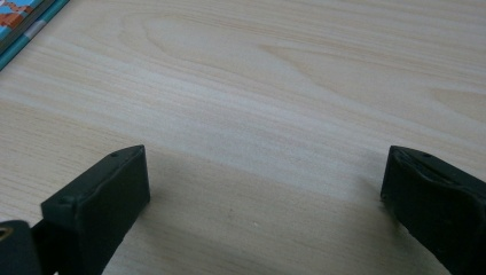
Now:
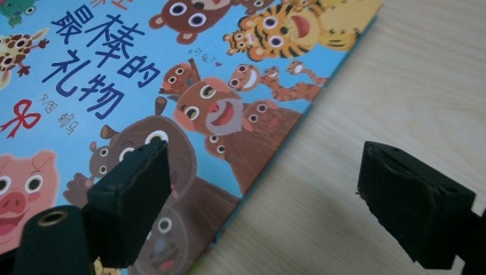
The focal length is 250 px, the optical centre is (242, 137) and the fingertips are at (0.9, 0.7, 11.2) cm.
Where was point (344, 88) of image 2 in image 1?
[65, 20]
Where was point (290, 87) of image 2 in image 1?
out of view
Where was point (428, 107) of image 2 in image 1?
[137, 19]
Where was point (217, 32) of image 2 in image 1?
out of view
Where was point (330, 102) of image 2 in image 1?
[49, 32]
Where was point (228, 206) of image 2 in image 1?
out of view
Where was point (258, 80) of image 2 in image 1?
out of view
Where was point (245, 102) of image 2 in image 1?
out of view
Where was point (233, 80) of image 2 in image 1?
out of view
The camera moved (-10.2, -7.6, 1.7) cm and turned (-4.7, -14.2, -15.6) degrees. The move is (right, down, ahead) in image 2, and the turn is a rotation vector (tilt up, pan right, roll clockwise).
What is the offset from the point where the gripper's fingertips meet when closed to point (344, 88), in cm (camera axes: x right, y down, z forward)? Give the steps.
In image 1: (65, 20)
Lens distortion: small
With the camera's turn undone = (65, 20) rotated by (4.7, 14.2, 15.6) degrees = (175, -24)
Parallax in x = 175 - 344 = -169 px
Pixels from centre = 175 - 242 = -67 px
Depth = (focal length * move right - pixels from centre * move ahead) / parallax = (250 * (-10.2) - (-67) * 1.7) / (-169) = (-2550 - (-113.9)) / (-169) = -2436.1 / (-169) = 14.4 cm
Right of the camera = (x - centre x) * depth / focal length = (344 - 242) * 14.4 / 250 = 5.9 cm
Down from the camera = (y - centre y) * depth / focal length = (88 - 137) * 14.4 / 250 = -2.8 cm
Offset = (right, down, depth) - fingertips = (5.9, -2.8, 14.4) - (0.9, 0.7, 11.2) = (5.0, -3.5, 3.2) cm
If I closed now, would that point be between the fingertips? no
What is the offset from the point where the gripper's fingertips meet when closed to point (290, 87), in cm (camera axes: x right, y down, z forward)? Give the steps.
In image 1: out of view, so can't triangulate
Depth: about 13.5 cm
Right of the camera = (x - centre x) * depth / focal length = (290 - 242) * 13.5 / 250 = 2.6 cm
Down from the camera = (y - centre y) * depth / focal length = (87 - 137) * 13.5 / 250 = -2.7 cm
Offset = (right, down, depth) - fingertips = (2.6, -2.7, 13.5) - (0.9, 0.7, 11.2) = (1.7, -3.4, 2.3) cm
If I closed now, would that point be between the fingertips? no
